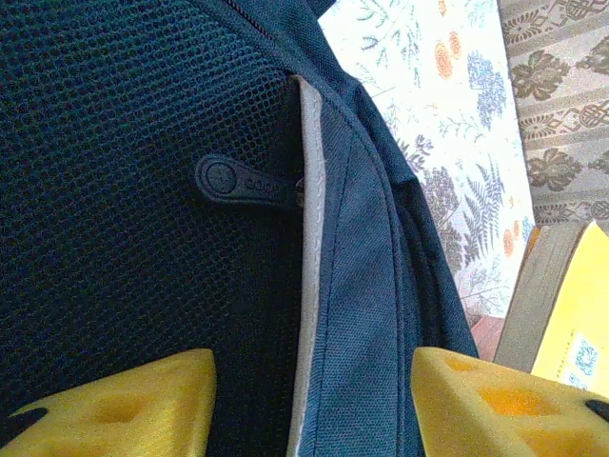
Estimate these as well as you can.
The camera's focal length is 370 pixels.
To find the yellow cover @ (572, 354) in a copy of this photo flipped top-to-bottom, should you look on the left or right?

right

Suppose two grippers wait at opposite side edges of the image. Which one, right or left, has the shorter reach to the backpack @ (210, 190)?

left

